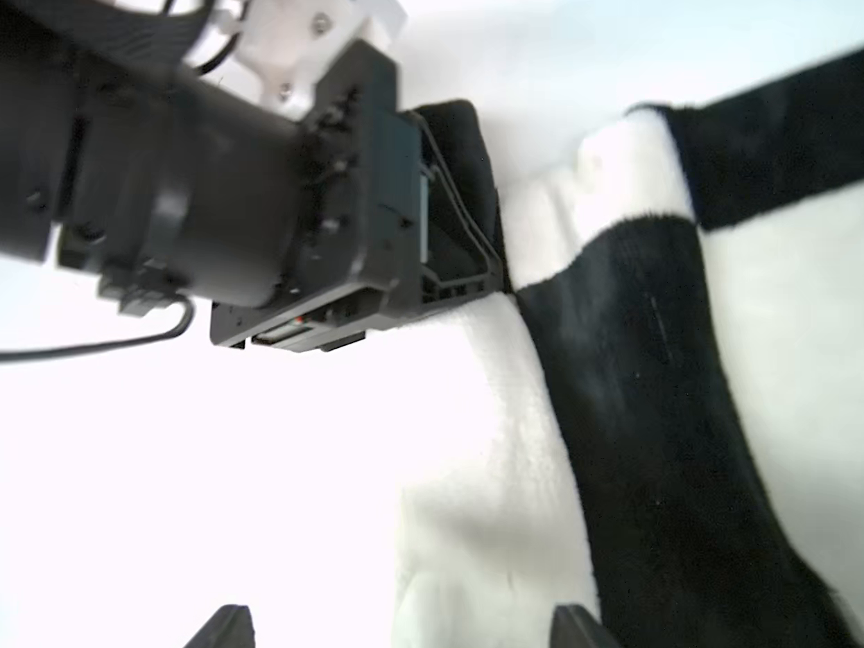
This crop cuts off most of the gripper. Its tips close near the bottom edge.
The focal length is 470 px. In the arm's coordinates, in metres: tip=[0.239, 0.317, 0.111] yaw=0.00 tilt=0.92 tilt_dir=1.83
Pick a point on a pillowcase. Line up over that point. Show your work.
Pillowcase: at (667, 418)
Where the gripper would land: (480, 608)
Error right in the picture: about 0.072 m
Error up in the picture: about 0.055 m
Picture right, in the arm's axes = (cos(yaw), sin(yaw)) = (cos(0.00), sin(0.00)) = (1.000, 0.000)
Picture up, in the arm's axes = (-sin(yaw), cos(yaw)) = (0.000, 1.000)
Move = error right * picture right + error up * picture up = 0.072 * (1.000, 0.000) + 0.055 * (0.000, 1.000) = (0.072, 0.055) m
New position = tip + move = (0.239, 0.317) + (0.072, 0.055) = (0.311, 0.372) m
Distance to move = sqrt(0.072^2 + 0.055^2) = 0.091 m
Lined up before moving (within 0.02 m)? 0.091 >= 0.02, so no
